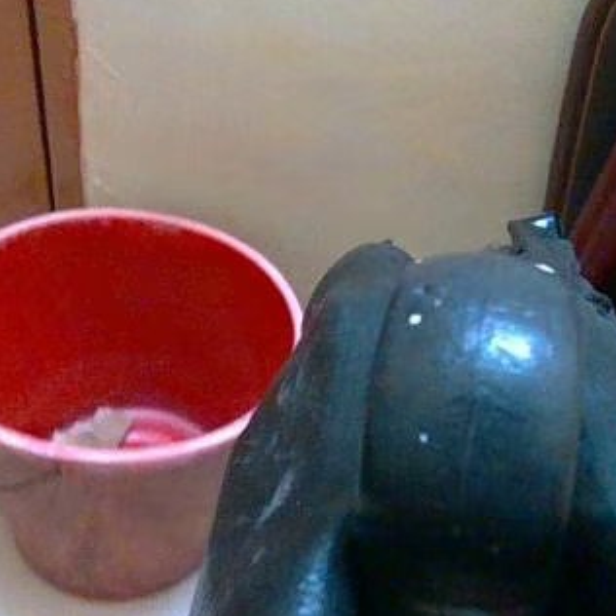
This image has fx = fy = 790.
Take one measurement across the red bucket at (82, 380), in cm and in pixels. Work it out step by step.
Actual size: about 30.7 cm
Opposite edges: (14, 541), (153, 215)
Apparent size = sqrt((153 - 14)^2 + (541 - 215)^2) = 354 px
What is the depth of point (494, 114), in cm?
68.0
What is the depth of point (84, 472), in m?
0.56
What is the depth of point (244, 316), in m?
0.71
